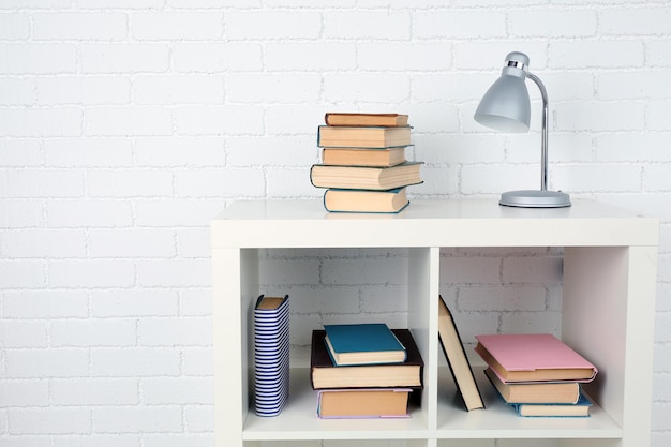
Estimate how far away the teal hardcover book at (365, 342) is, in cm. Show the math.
Edge pixels: (328, 351), (405, 347)
Physical size ~ 16.9 cm
Apparent size = sqrt((405 - 328)**2 + (351 - 347)**2) = 77 px
Focal length ~ 780 px
Depth = focal length * physical size / apparent size = 780 * 16.9 / 77 = 171.2 cm
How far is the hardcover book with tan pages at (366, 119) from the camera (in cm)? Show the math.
Edge pixels: (324, 119), (408, 120)
Physical size ~ 17.7 cm
Apparent size = sqrt((408 - 324)**2 + (120 - 119)**2) = 84 px
Depth = focal length * physical size / apparent size = 780 * 17.7 / 84 = 164.4 cm
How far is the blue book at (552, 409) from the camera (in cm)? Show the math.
Edge pixels: (512, 405), (591, 405)
Physical size ~ 17.3 cm
Apparent size = 591 - 512 = 79 px
Depth = focal length * physical size / apparent size = 780 * 17.3 / 79 = 170.8 cm
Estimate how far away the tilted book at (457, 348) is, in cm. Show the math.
Edge pixels: (439, 295), (481, 409)
Physical size ~ 27.0 cm
Apparent size = sqrt((481 - 439)**2 + (409 - 295)**2) = 121 px
Depth = focal length * physical size / apparent size = 780 * 27.0 / 121 = 174.0 cm
